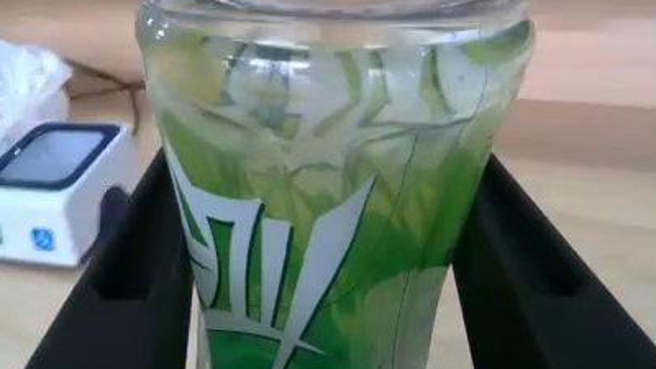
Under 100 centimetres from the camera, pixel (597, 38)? Yep.
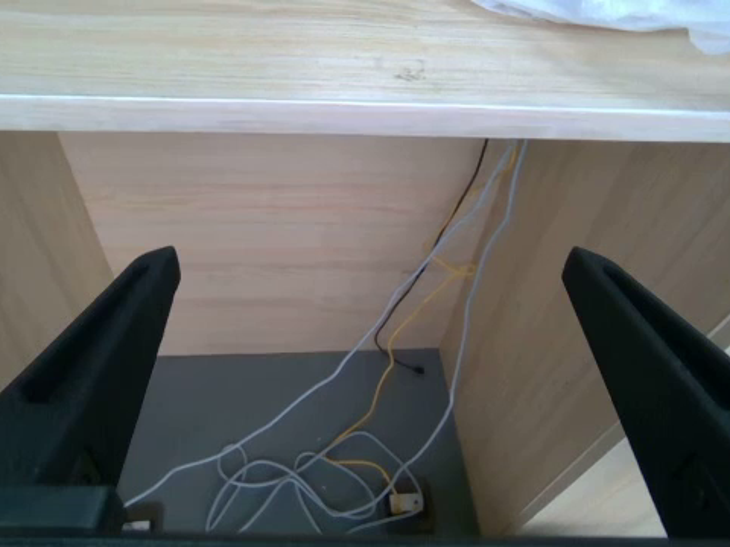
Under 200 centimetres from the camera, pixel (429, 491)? Yep.
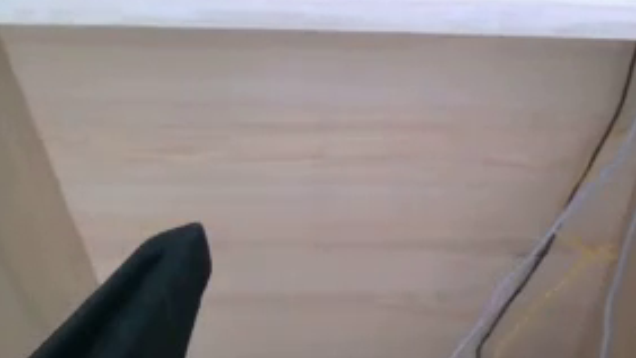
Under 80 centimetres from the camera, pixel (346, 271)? Nope.
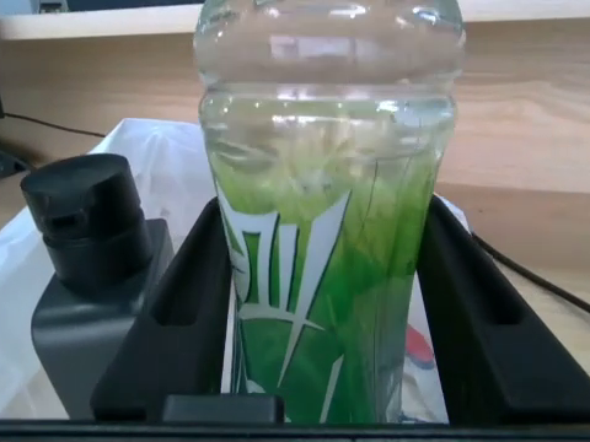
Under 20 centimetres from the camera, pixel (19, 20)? Nope.
